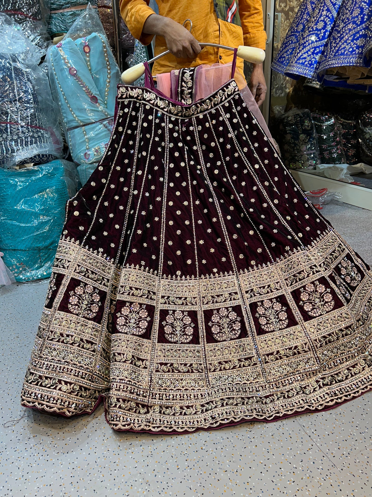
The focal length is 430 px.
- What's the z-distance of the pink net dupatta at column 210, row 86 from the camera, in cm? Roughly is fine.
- I'd say 120 centimetres.
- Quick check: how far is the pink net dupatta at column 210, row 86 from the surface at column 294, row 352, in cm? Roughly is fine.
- approx 74 centimetres
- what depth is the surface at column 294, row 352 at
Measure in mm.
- Somewhere near 1064 millimetres.
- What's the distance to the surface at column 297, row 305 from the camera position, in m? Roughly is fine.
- Somewhere near 1.10 metres.
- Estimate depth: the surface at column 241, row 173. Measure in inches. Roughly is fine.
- Its depth is about 47 inches.
